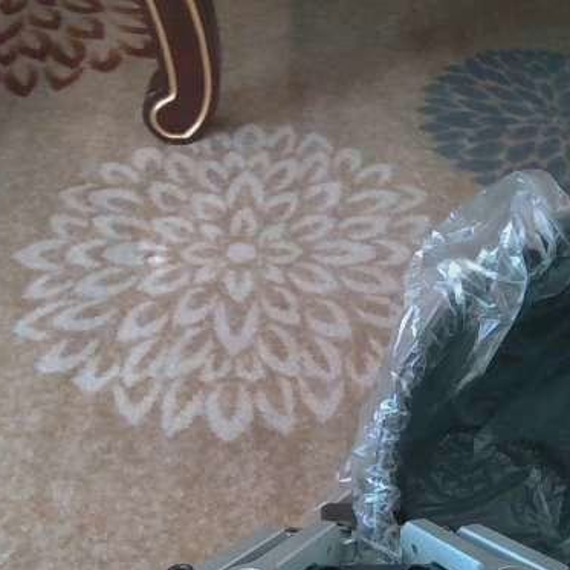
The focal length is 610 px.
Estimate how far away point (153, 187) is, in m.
0.69
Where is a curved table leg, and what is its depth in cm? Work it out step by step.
Location: (182, 69)
Opposite edges: (158, 71), (219, 71)
Span in pixels = 219 - 158 = 61 px
Actual span ≈ 6.8 cm
Depth = focal length × actual span / span in pixels = 610 × 6.8 / 61 = 68.0 cm
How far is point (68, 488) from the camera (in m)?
0.48
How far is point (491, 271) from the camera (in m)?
0.18
